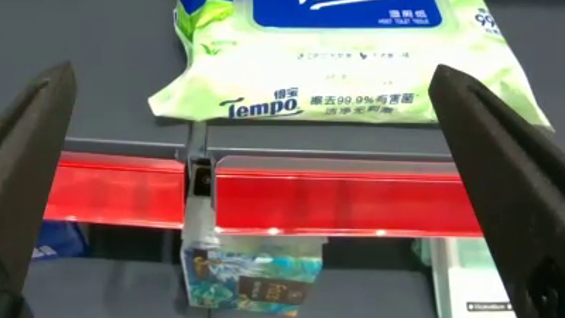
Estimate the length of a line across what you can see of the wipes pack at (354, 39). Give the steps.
Real size ~ 16.8 cm
Edges: (179, 37), (504, 41)
Apparent size = sqrt((504 - 179)**2 + (41 - 37)**2) = 325 px
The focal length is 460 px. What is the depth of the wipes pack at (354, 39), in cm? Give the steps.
Depth = focal length * real size / apparent size = 460 * 16.8 / 325 = 23.8 cm
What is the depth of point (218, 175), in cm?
24.3
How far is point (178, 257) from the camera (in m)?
0.629
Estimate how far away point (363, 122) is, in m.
0.252
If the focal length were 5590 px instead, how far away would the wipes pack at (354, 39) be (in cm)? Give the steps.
Depth = focal length * real size / apparent size = 5590 * 16.8 / 325 = 289.0 cm
